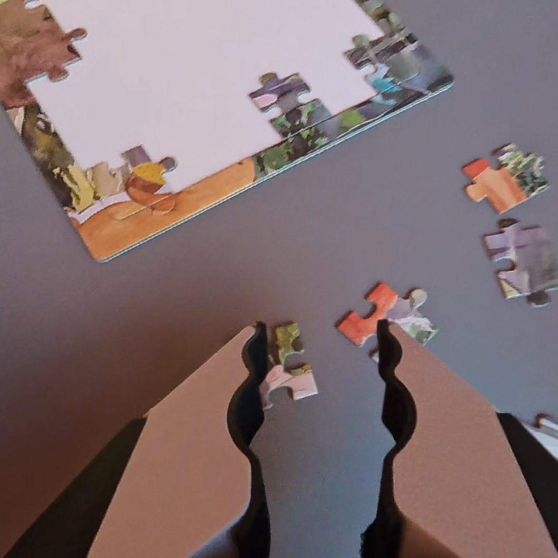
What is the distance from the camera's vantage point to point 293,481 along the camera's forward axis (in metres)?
0.156

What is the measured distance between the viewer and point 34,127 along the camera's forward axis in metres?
0.251

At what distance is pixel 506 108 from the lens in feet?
0.813

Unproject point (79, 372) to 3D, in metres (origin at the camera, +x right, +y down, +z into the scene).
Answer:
(-0.082, 0.042, 0.185)

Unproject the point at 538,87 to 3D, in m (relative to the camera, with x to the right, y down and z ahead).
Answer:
(0.150, -0.104, 0.254)

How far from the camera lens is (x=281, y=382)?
17.7 cm

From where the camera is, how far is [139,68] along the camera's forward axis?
27.0 cm

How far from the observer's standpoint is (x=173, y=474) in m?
0.076

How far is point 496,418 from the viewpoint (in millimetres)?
83

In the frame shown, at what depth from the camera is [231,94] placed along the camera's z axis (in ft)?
0.848

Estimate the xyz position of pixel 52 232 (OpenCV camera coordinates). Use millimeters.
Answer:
(-102, -16, 220)

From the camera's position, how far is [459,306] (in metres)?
0.190
